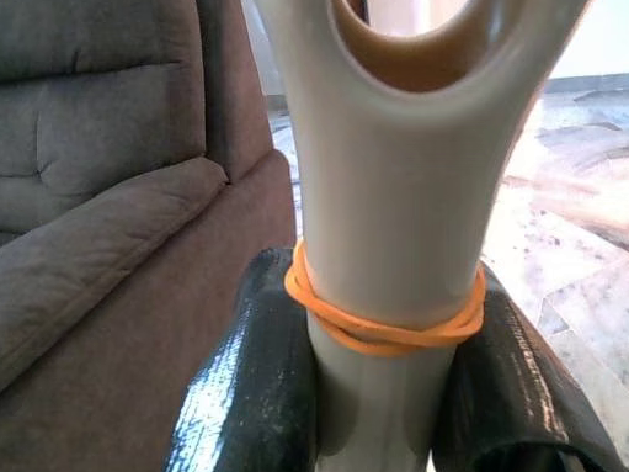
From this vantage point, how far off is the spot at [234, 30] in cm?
100.3
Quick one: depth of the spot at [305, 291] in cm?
6.4
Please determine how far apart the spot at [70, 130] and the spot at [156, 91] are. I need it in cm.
19.3
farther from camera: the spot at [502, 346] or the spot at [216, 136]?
spot at [216, 136]
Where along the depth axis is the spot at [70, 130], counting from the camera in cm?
95.3
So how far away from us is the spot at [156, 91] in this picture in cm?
89.8
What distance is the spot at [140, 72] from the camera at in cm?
89.8
